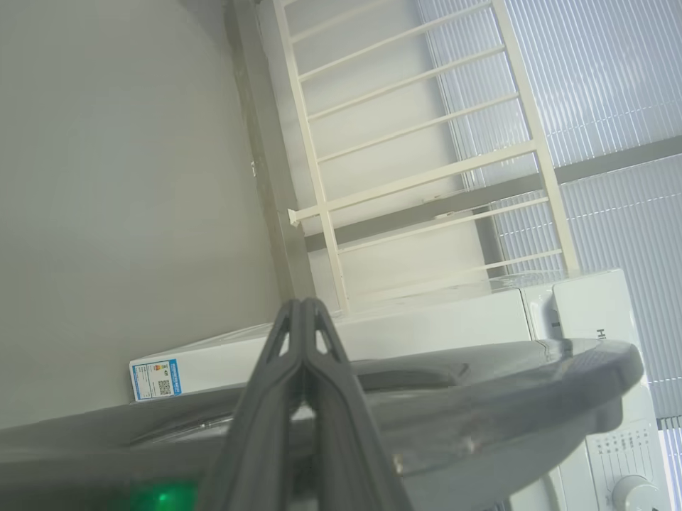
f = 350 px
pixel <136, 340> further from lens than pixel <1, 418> Yes.
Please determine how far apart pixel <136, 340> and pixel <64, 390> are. 0.142 metres.
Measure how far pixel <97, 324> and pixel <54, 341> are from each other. 0.071 metres.
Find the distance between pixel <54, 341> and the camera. 0.488 metres.
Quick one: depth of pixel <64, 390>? 0.486 metres.
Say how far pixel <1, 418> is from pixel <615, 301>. 0.826 metres.
